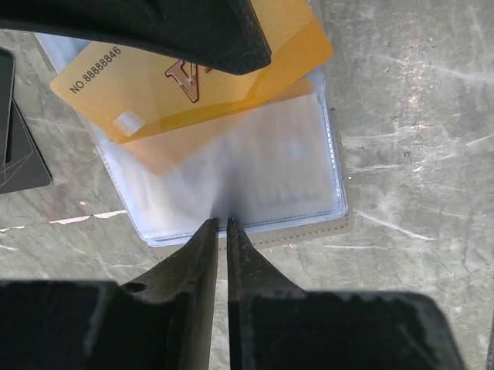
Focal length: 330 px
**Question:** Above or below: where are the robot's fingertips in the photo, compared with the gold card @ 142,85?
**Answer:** below

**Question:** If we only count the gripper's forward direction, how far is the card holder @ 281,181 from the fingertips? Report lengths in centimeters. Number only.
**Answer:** 1.3

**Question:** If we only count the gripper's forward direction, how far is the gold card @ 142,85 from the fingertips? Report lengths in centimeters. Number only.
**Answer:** 2.3

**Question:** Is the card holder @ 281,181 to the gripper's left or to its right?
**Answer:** right

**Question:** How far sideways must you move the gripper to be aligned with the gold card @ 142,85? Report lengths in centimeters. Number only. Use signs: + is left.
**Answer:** +2.8

